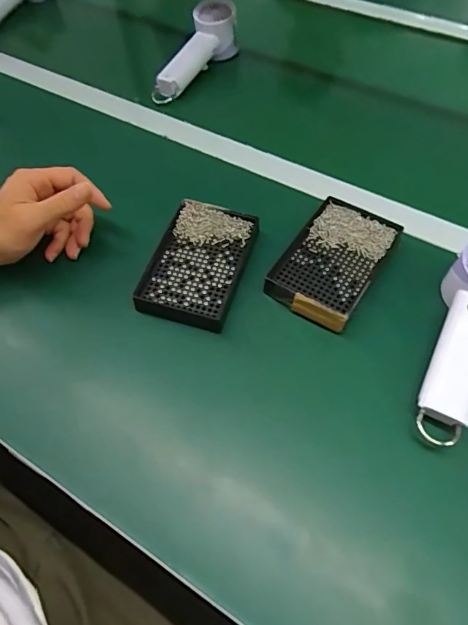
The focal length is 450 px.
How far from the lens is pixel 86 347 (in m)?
0.483

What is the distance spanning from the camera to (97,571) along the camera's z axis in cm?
47.0

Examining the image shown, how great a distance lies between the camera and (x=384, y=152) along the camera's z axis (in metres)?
0.778

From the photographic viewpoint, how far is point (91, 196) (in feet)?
1.426

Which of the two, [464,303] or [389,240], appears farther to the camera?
[389,240]

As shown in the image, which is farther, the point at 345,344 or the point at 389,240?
the point at 389,240

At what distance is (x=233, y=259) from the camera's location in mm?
470

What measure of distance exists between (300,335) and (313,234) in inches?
4.54

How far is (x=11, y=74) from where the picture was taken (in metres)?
0.691

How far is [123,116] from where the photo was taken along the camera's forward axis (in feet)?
2.046

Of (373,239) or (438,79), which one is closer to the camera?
(373,239)

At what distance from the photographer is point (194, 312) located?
16.89 inches

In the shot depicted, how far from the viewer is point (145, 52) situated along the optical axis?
2.935ft

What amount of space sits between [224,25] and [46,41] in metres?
0.485

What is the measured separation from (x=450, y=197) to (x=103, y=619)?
33.98 inches

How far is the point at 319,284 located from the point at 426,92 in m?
0.687

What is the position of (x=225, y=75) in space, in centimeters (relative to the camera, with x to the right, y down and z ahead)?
(-1.3, -38.6, 73.1)

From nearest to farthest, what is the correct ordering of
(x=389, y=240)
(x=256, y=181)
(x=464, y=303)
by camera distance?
(x=464, y=303)
(x=389, y=240)
(x=256, y=181)

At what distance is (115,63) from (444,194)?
0.721 meters

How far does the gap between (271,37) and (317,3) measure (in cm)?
15.1

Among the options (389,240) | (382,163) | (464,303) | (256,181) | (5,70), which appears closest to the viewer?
(464,303)

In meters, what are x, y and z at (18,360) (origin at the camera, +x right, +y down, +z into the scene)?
(-0.229, 0.051, 0.480)

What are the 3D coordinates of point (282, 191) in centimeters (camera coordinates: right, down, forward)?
(6.0, -14.9, 55.6)
